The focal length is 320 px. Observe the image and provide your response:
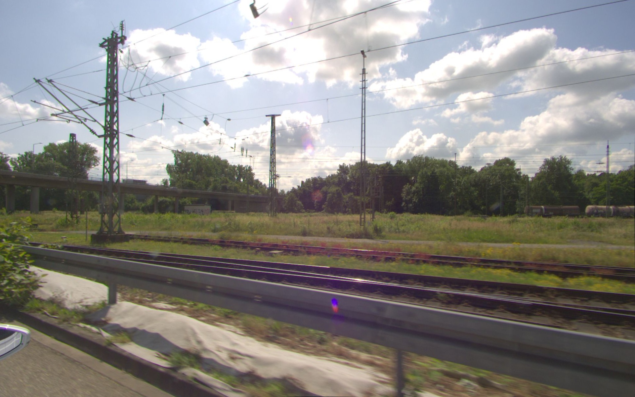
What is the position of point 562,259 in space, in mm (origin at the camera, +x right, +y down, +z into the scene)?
(9324, 2011, 12392)

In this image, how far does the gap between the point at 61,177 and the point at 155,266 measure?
263ft

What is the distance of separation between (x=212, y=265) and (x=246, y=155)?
25.6m

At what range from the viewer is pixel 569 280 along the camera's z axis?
30.0 feet

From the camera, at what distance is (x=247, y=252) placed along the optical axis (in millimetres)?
13893

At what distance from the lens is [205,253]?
522 inches

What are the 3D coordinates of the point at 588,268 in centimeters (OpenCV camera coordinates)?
(859, 196, 1031)

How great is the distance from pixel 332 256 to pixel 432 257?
4140 millimetres

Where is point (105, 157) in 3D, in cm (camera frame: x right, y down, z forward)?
(-1143, -244, 1744)

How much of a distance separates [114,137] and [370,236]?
16245 mm

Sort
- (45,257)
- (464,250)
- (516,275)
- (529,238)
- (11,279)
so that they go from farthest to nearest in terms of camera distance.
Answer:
(529,238) > (464,250) > (516,275) > (45,257) > (11,279)

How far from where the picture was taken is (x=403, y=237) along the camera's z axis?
21635mm

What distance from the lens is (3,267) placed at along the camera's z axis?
16.3 feet

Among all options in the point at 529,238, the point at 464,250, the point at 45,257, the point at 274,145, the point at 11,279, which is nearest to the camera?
the point at 11,279

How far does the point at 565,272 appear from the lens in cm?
944

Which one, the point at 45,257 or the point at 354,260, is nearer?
the point at 45,257

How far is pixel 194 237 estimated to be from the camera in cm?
2128

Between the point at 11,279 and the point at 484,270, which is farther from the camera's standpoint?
the point at 484,270

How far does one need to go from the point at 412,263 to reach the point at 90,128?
17.4 m

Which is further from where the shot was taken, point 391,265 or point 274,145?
point 274,145

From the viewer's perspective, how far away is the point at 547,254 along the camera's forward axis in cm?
1269

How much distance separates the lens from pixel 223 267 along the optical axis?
983 centimetres

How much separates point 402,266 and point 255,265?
473 centimetres
